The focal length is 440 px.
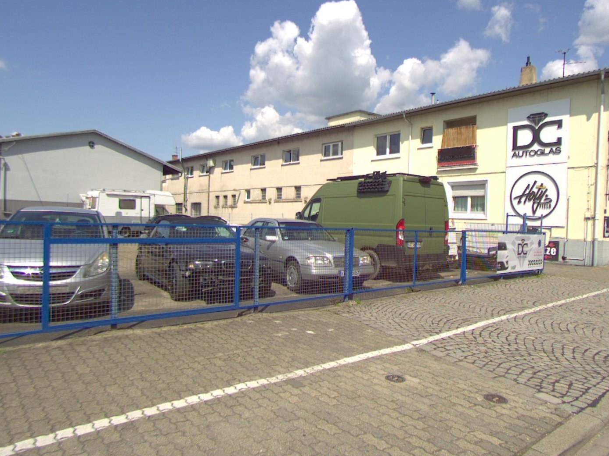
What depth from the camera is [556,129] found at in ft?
59.0

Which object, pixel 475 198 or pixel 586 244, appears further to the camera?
pixel 475 198

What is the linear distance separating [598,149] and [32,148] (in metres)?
32.0

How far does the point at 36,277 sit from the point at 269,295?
3.80 meters

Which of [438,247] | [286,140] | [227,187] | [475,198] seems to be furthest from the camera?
[227,187]

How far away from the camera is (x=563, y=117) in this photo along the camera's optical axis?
701 inches

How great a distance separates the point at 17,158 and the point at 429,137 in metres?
26.0

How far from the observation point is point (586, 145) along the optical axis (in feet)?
56.5

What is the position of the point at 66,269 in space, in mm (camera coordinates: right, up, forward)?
(-2935, -497, 5356)

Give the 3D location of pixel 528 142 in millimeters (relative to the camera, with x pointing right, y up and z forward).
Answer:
(9675, 3573, 18856)

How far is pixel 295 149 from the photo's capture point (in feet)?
114

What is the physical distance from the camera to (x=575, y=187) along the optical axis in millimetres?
17514

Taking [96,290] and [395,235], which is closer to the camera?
[96,290]

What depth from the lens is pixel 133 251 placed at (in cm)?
516

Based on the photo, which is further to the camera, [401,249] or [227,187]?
[227,187]

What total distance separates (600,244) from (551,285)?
8.24 meters

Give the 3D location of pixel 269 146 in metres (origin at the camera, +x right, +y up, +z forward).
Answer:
(-2.67, 6.05, 33.35)

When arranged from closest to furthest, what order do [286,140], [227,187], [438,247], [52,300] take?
[52,300] → [438,247] → [286,140] → [227,187]

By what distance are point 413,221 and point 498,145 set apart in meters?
11.8

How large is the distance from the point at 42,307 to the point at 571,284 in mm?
11422

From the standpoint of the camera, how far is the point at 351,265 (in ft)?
25.2

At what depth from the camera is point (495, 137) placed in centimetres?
2003

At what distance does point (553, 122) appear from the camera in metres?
18.1
